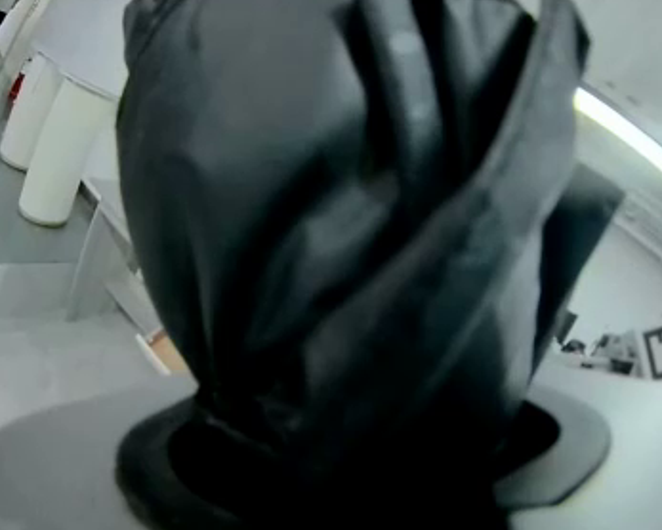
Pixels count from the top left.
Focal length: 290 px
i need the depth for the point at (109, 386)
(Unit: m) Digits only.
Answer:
1.08
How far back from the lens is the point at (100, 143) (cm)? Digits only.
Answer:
153
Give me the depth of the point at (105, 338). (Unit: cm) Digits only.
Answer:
125
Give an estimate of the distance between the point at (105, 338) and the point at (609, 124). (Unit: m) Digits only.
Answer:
3.19
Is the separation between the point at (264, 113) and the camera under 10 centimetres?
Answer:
Yep.
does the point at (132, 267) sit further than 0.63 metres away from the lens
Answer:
Yep.
